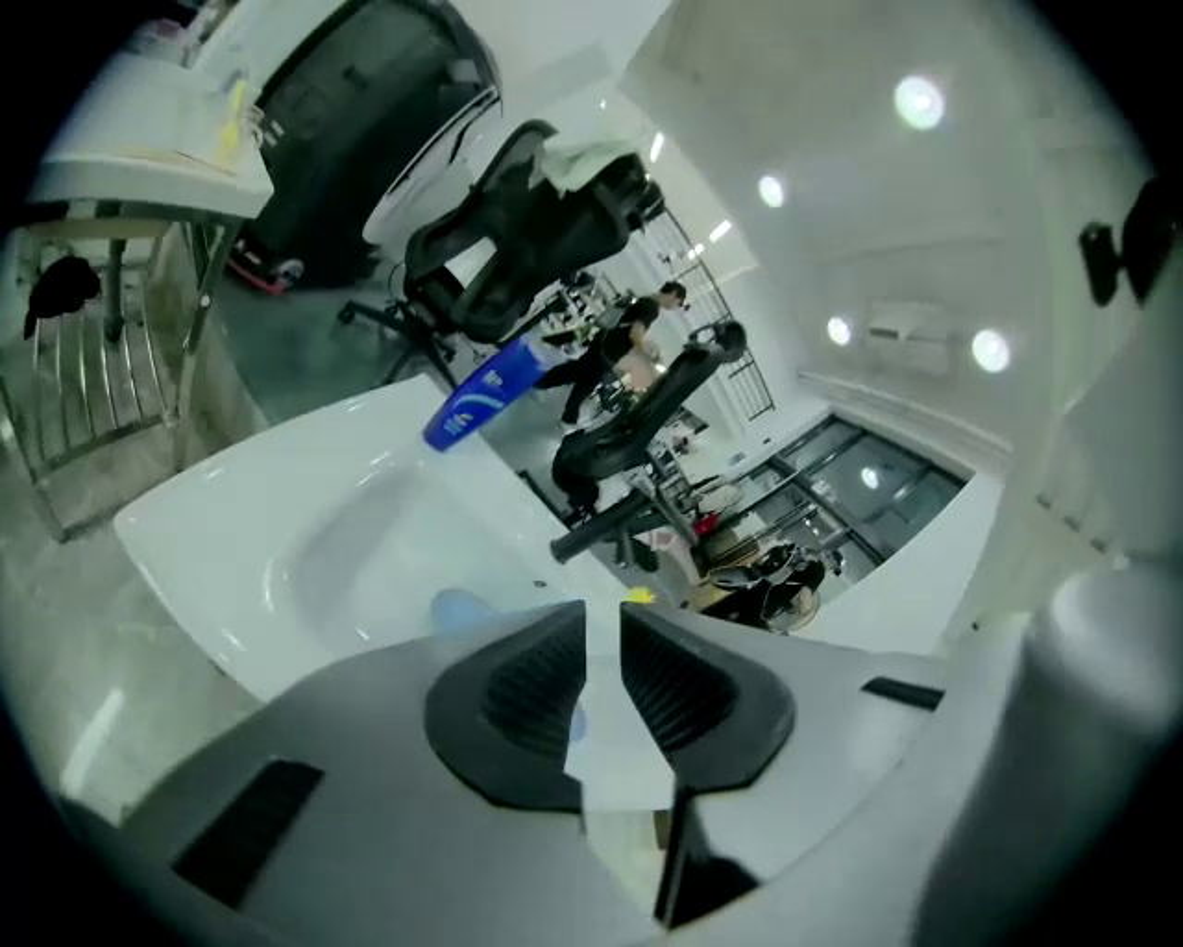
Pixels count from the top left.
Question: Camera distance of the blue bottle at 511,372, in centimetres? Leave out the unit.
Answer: 29.3

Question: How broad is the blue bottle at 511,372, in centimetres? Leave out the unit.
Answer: 5.1

